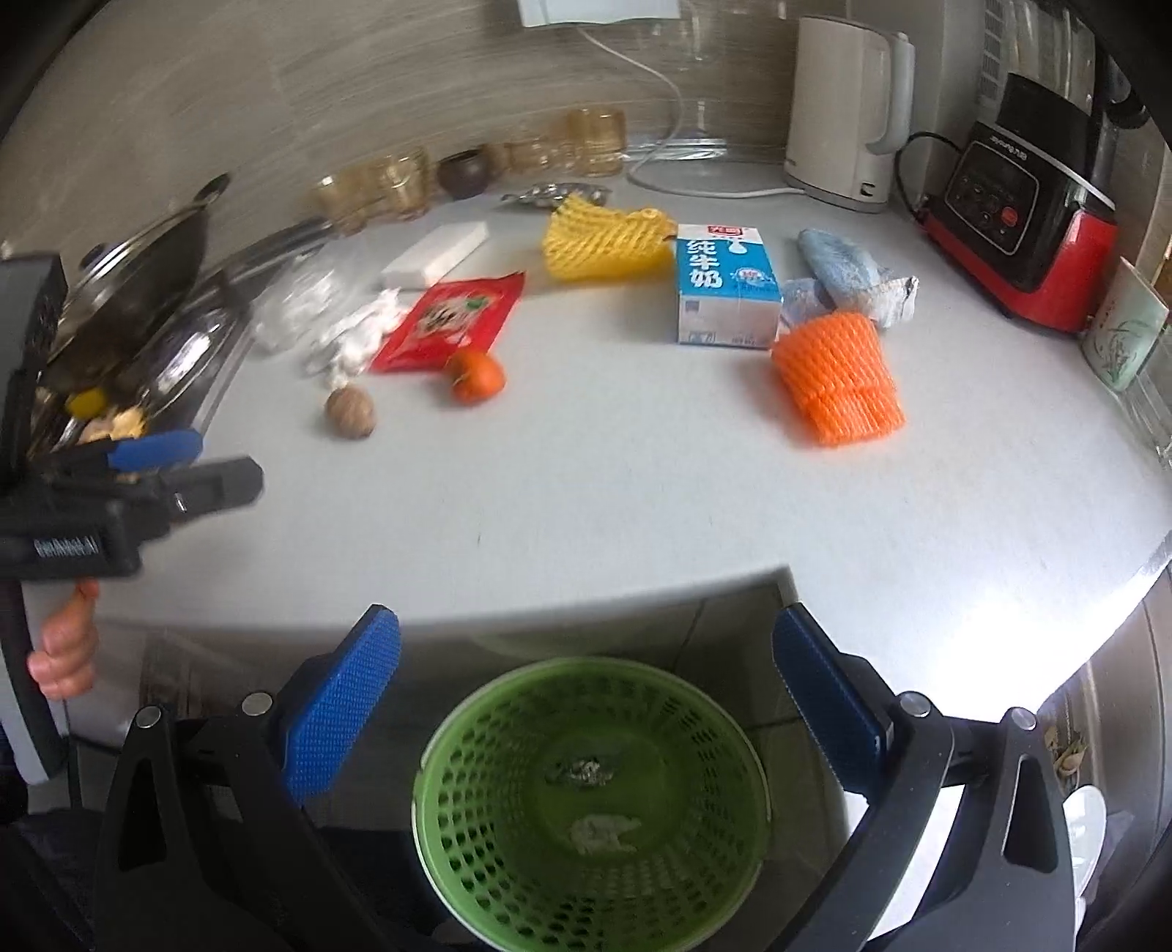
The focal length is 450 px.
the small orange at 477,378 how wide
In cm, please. 2.9
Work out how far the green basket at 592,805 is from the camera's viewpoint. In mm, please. 454
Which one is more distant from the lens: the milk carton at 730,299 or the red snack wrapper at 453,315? red snack wrapper
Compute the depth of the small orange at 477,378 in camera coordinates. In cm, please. 24.7
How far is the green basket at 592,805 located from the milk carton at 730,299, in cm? 55.4
